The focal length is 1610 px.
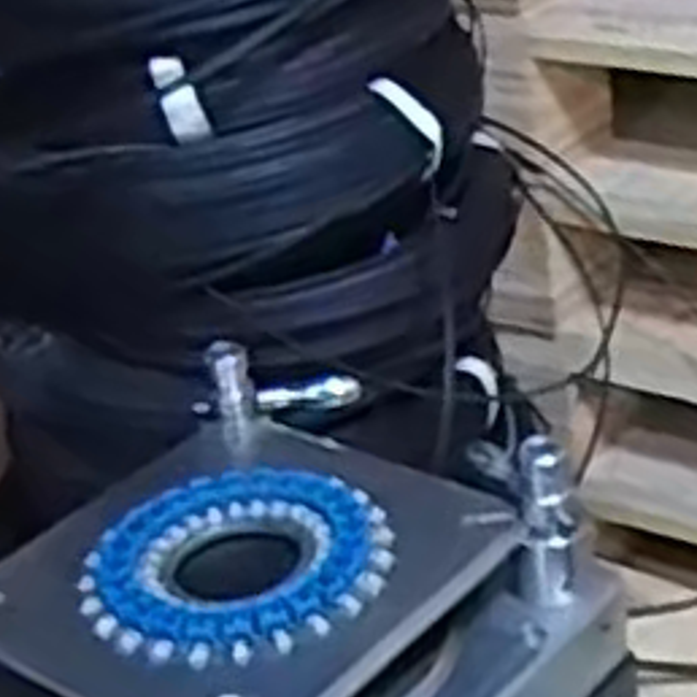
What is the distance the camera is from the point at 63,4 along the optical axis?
2.909ft

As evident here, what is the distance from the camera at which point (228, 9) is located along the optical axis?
0.88m

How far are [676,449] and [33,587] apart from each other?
694 millimetres

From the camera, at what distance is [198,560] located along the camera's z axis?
0.65 metres

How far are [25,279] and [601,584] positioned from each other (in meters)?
0.43

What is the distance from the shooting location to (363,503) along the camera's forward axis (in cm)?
65.8

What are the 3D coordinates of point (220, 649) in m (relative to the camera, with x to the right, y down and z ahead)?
(-0.046, 0.108, 0.587)

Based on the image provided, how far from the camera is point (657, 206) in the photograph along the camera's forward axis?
42.04 inches

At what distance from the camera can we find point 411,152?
35.61 inches

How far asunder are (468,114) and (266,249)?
163 millimetres

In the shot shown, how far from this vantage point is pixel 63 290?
929 mm

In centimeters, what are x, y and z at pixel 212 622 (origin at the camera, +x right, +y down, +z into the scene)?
(-4.9, 9.9, 59.2)

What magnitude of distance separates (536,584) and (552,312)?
534mm

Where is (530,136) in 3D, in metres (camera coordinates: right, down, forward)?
(0.124, -0.145, 1.090)

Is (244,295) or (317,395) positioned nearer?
(317,395)

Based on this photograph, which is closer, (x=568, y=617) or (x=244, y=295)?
(x=568, y=617)

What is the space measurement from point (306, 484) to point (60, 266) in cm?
30.7

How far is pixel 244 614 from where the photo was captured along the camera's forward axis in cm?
59.3

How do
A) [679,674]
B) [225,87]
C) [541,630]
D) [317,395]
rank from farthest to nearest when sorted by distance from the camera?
1. [679,674]
2. [225,87]
3. [317,395]
4. [541,630]

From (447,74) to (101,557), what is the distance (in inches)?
16.90

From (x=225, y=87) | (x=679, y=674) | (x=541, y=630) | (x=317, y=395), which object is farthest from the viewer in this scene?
(x=679, y=674)

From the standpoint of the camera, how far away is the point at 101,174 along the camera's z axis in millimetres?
884

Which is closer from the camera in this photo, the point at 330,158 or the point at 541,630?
the point at 541,630
